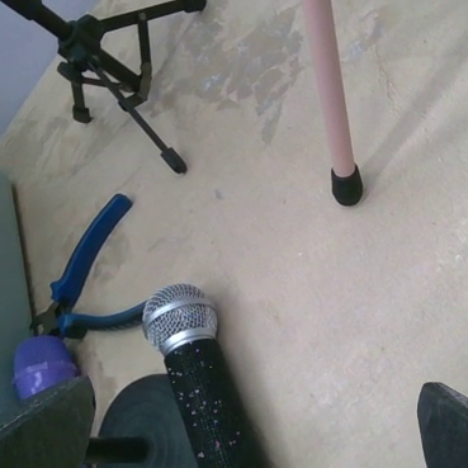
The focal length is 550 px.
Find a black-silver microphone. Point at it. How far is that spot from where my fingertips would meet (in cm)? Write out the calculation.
Where the fingertips would meet: pixel (255, 389), depth ≈ 14.8 cm
Black-silver microphone: pixel (179, 310), depth ≈ 35.9 cm
Ahead = object depth − fingertip depth = 35.9 − 14.8 = 21.1 cm
Right of the fingertips ≈ -6.0 cm
Down from the fingertips ≈ -1.7 cm
Straight-line distance = √(ahead² + right² + down²) = √(21.1² + (-6.0)² + (-1.7)²) = 22.0 cm
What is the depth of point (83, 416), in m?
0.140
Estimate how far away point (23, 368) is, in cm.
42.7
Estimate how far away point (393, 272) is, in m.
0.334
